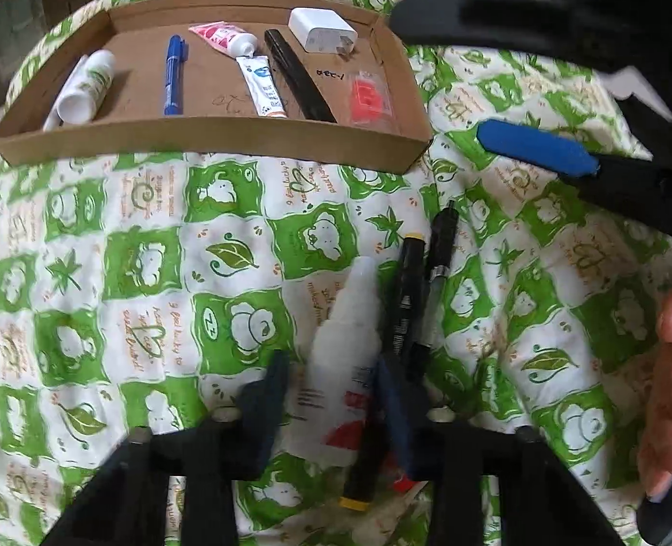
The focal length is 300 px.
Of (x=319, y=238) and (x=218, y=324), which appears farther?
(x=319, y=238)

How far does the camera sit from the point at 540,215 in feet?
0.479

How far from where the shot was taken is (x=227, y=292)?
13.2 cm

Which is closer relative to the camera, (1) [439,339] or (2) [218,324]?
(2) [218,324]

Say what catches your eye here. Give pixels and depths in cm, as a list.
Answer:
- black marker [401, 306]: 13.8 cm
- cardboard tray [201, 139]: 13.8 cm
- translucent plastic spray bottle [351, 330]: 11.6 cm

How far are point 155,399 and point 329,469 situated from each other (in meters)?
0.082

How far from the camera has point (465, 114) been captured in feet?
0.598

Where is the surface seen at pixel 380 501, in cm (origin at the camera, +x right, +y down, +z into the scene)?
(2.1, 10.3, 10.4)

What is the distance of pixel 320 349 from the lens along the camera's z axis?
0.115 m

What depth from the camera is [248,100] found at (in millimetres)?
169

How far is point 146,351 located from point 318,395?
0.079m

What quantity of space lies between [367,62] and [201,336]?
0.255m

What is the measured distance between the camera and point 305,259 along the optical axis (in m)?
0.149

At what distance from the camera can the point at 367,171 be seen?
0.590ft

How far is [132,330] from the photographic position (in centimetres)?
11.1

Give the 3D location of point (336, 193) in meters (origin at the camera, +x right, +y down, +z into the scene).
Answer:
(0.000, -0.046, 0.167)

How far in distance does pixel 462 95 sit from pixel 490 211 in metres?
0.093

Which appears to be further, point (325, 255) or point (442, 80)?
point (442, 80)
